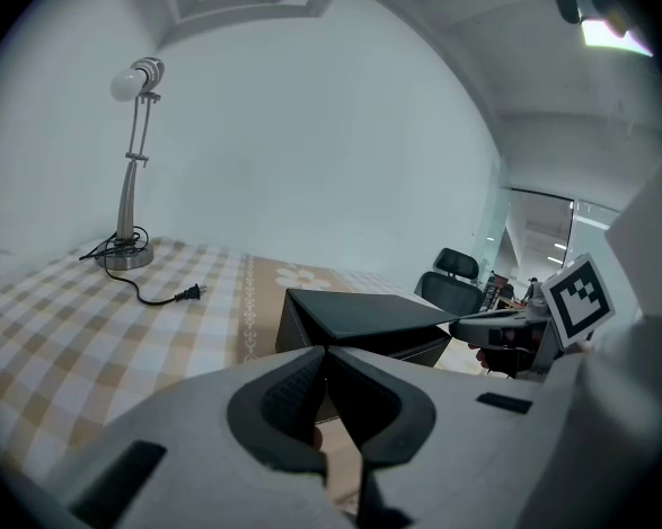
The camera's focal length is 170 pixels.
In terms of distance from the camera, does the surface at (x=232, y=248) exceed the surface at (x=460, y=162)? Yes or no? no
Which has the lower depth value, the surface at (x=453, y=289) or the surface at (x=352, y=124)? Use a full sentence. Comparing the surface at (x=453, y=289) and the surface at (x=352, y=124), the smaller distance from the camera belongs to the surface at (x=352, y=124).
Let me know the depth of the surface at (x=345, y=232). Use a full sentence. Looking through the camera, the surface at (x=345, y=232) is about 72.4 centimetres away.
Of the two, the surface at (x=343, y=238) and the surface at (x=314, y=135), which is closest to the camera? Use a full sentence. Comparing how far the surface at (x=343, y=238) and the surface at (x=314, y=135) are from the camera, the nearer is the surface at (x=314, y=135).
What's the 3D distance the surface at (x=232, y=248) to the surface at (x=343, y=238)? Use a full sentence. A straight line from the surface at (x=232, y=248) to the surface at (x=343, y=238) would be 44.3 centimetres long.
From the surface at (x=345, y=232), how far is the surface at (x=453, y=289)? Use a full sentence. The surface at (x=345, y=232) and the surface at (x=453, y=289) are 98.6 centimetres apart.
Measure the straight-line distance from the surface at (x=352, y=124) to the surface at (x=460, y=162). Use a full sentence. The surface at (x=460, y=162) lies at a distance from the surface at (x=352, y=124) of about 96.5 centimetres.
